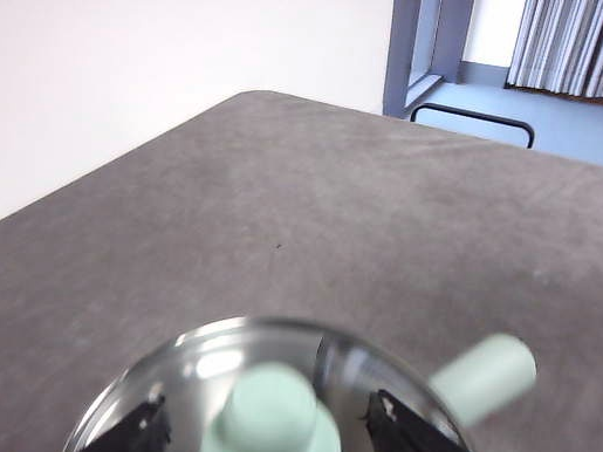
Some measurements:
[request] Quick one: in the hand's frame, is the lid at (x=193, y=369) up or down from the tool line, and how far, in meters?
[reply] 0.058 m down
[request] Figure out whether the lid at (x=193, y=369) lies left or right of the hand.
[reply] Left
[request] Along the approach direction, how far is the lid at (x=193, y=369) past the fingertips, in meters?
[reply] Approx. 0.119 m
